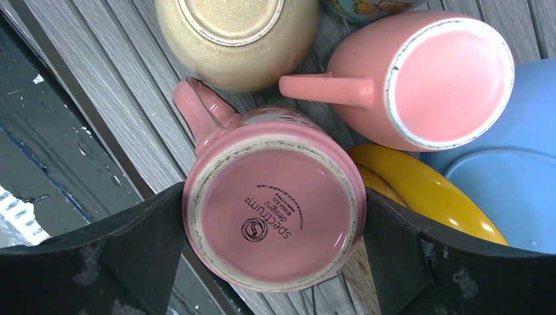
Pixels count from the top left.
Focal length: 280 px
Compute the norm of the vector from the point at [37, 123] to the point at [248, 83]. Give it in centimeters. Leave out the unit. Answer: 21.0
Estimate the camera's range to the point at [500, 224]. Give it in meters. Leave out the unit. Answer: 0.179
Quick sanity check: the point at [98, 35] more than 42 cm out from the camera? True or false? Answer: false
